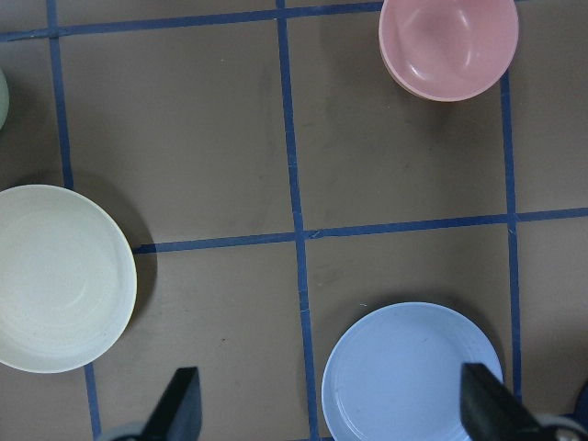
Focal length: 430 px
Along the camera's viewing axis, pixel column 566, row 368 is 48.9 centimeters out.
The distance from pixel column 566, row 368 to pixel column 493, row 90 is 32.8 centimeters.
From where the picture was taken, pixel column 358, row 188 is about 47.0 centimeters away.
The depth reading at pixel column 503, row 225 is 47.6 centimeters.
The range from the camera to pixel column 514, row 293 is 48.2 centimeters.
